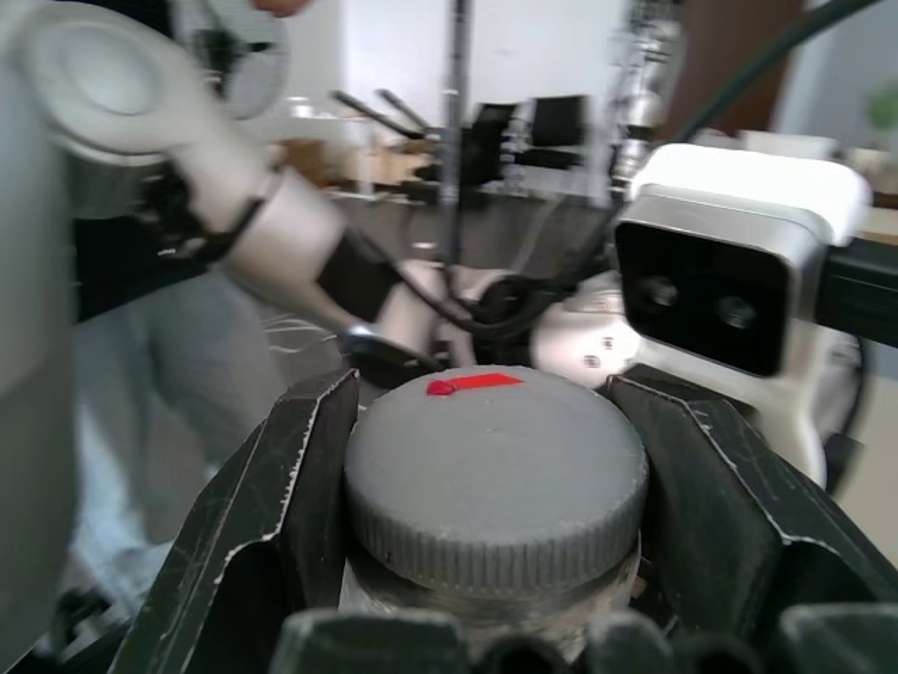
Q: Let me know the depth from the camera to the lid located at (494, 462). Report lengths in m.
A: ~0.080 meters
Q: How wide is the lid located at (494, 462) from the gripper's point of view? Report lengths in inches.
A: ~1.6 inches
